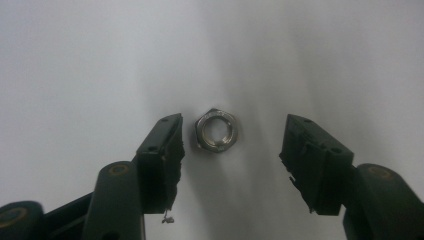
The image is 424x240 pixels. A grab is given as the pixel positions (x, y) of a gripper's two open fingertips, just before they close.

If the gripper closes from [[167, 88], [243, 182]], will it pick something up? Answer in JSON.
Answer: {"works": true}

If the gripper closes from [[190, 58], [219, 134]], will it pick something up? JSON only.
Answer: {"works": false, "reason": "finger_hits_object"}

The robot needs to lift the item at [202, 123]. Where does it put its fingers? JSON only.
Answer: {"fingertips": [[184, 157], [246, 103]]}

